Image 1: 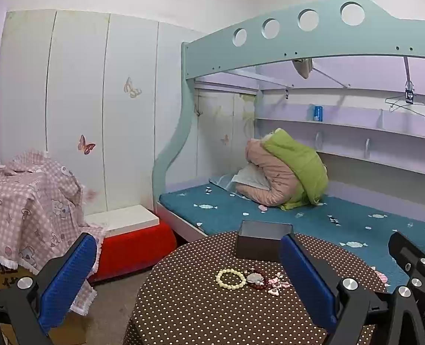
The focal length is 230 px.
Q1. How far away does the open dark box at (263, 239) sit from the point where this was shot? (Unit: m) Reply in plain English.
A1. The depth of the open dark box at (263, 239) is 0.53m.

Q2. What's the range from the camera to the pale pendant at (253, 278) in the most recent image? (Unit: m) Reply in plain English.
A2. The depth of the pale pendant at (253, 278) in the most recent image is 0.46m.

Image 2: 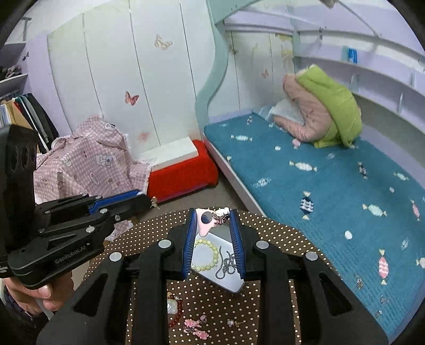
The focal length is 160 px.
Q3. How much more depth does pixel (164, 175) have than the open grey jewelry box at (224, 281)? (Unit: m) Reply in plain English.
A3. Measured from the camera, pixel (164, 175) sits behind the open grey jewelry box at (224, 281) by 0.95m.

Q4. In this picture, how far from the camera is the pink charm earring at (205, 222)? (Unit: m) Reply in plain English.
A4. Looking through the camera, the pink charm earring at (205, 222) is about 0.12m away.

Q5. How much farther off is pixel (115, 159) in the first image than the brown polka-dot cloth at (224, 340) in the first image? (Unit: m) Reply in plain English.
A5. The range offset of pixel (115, 159) in the first image beyond the brown polka-dot cloth at (224, 340) in the first image is 1.20m.

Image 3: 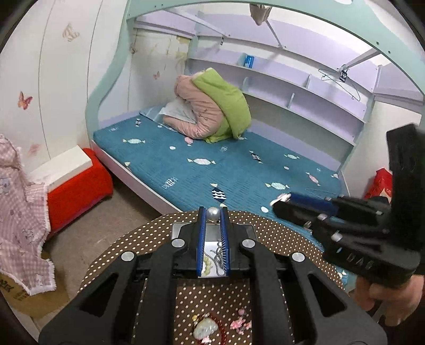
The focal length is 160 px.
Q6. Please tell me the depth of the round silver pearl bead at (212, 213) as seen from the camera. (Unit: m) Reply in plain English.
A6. The range from the camera to the round silver pearl bead at (212, 213) is 0.12m.

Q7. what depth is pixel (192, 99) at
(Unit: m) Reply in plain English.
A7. Relative to the camera, pixel (192, 99) sits at a depth of 1.16m.

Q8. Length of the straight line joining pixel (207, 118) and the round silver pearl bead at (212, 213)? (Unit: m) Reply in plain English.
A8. The distance from pixel (207, 118) to the round silver pearl bead at (212, 213) is 1.10m.

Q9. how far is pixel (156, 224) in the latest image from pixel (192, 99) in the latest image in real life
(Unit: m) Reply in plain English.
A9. The actual distance between pixel (192, 99) in the latest image and pixel (156, 224) in the latest image is close to 1.07m.

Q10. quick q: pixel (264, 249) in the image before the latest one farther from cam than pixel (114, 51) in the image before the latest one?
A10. Nope

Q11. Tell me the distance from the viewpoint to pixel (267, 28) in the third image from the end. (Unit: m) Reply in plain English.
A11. From the lens, pixel (267, 28) in the third image from the end is about 1.09m away.

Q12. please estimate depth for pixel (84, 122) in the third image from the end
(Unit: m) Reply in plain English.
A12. The z-distance from the camera to pixel (84, 122) in the third image from the end is 1.32m.

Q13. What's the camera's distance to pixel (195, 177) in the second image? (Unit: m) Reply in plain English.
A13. The depth at pixel (195, 177) in the second image is 1.30m.

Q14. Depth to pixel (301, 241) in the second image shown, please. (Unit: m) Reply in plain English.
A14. Pixel (301, 241) in the second image shown is at a depth of 0.27m.

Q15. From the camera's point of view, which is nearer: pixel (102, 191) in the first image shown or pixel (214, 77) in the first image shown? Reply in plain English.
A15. Between pixel (102, 191) in the first image shown and pixel (214, 77) in the first image shown, the lens is nearest to pixel (102, 191) in the first image shown.

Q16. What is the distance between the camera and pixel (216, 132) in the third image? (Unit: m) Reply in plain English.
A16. Pixel (216, 132) in the third image has a depth from the camera of 1.23m.

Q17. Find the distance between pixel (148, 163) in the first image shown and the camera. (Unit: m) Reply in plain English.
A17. From where the picture was taken, pixel (148, 163) in the first image shown is about 1.68m away.

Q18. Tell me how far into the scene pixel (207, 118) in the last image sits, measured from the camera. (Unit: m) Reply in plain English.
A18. Looking through the camera, pixel (207, 118) in the last image is about 1.15m away.

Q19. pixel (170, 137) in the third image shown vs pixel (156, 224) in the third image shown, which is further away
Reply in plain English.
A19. Depth comparison of pixel (170, 137) in the third image shown and pixel (156, 224) in the third image shown: the farther is pixel (170, 137) in the third image shown.

